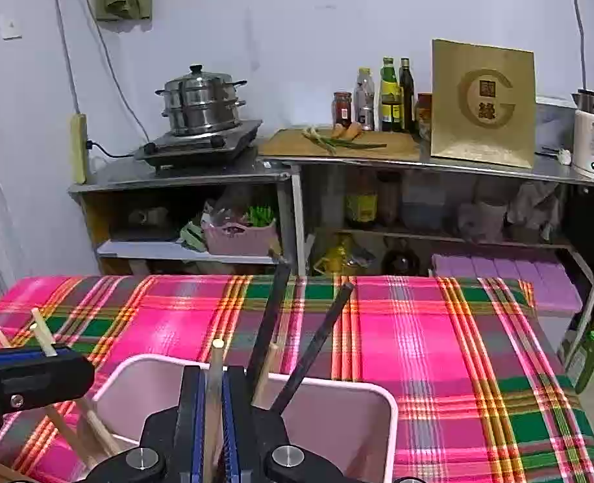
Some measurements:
- the plaid tablecloth at (x=472, y=362) z distance from camera (m): 0.374
- the pink utensil holder at (x=381, y=415) depth estimate (m): 0.175
- point (x=153, y=247)–the pink utensil holder at (x=381, y=415) distance (m): 1.245
- distance point (x=422, y=60) to the plaid tablecloth at (x=472, y=362) (m): 1.208
- point (x=422, y=60) distance from lens (m): 1.272
- estimated 3D distance, point (x=159, y=150) to point (x=409, y=245) (m): 0.949
- far object point (x=435, y=179) vs point (x=167, y=482): point (x=435, y=179)
